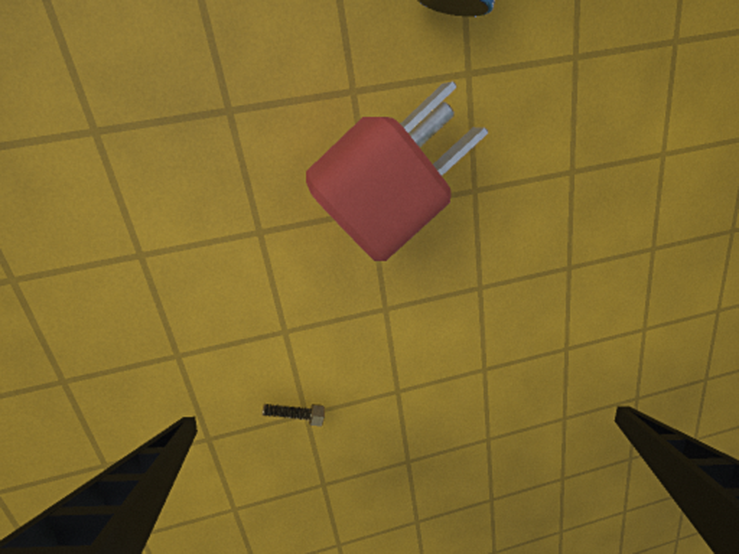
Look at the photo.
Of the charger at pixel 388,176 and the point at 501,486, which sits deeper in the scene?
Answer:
The point at 501,486.
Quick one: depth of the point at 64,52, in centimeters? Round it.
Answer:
Around 10 cm.
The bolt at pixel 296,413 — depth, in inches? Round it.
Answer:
Around 5 in.
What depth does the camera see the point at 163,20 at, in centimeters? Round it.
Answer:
Around 10 cm.
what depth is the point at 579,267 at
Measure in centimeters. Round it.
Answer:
Around 15 cm.
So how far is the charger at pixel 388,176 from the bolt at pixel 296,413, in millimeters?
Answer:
Around 85 mm.
